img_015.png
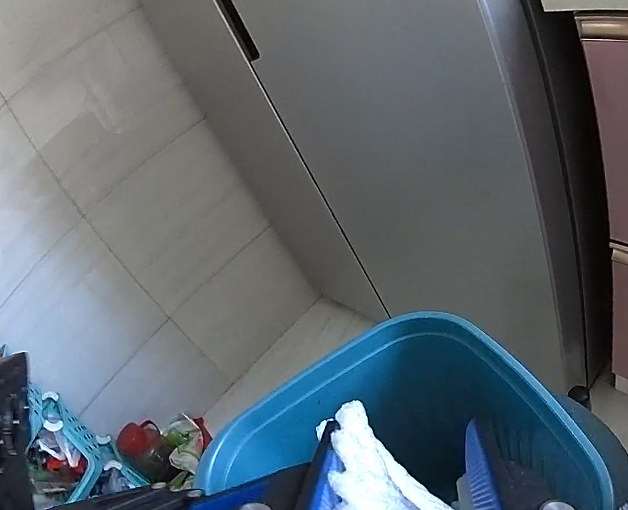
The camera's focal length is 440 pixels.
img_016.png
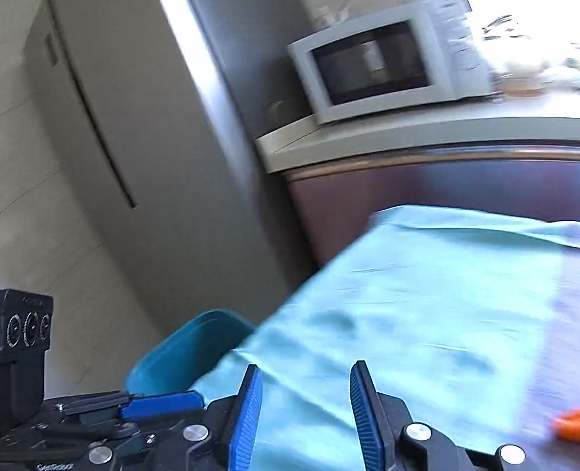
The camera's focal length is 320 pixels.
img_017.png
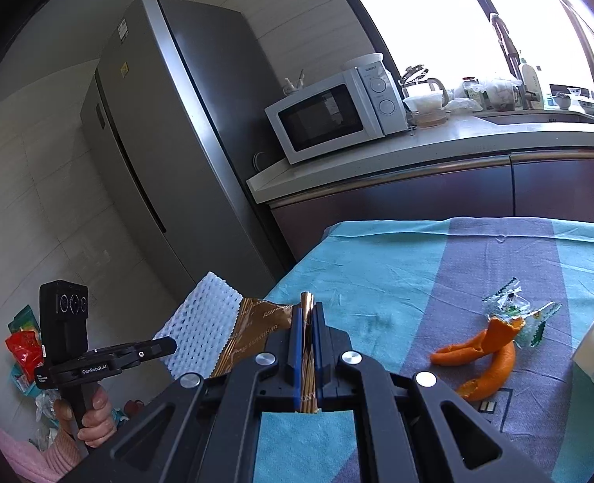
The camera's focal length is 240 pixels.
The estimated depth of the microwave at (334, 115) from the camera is 0.70 m.
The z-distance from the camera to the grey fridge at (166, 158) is 0.71 m.
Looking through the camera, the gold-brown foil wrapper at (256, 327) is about 0.17 m away.
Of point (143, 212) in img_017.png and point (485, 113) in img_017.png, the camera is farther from point (143, 212) in img_017.png.
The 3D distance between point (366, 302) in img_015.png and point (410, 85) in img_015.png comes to 0.76 m.
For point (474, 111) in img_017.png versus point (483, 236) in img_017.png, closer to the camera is point (483, 236) in img_017.png.
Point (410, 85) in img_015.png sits 0.50 m from the camera.
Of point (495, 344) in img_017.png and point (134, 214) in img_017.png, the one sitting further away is point (134, 214) in img_017.png.
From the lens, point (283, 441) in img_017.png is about 0.15 m away.
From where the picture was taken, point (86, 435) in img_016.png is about 0.12 m away.
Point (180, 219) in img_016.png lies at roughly 0.85 m from the camera.
